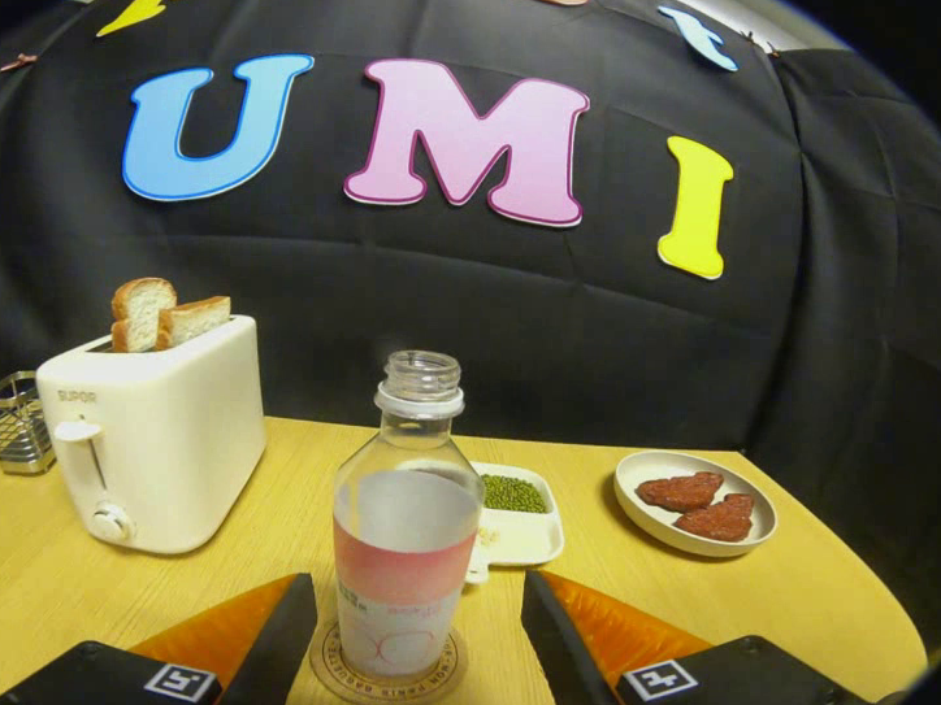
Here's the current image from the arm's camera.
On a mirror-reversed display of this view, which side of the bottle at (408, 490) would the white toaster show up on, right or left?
right
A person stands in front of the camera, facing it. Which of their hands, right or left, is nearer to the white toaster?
right
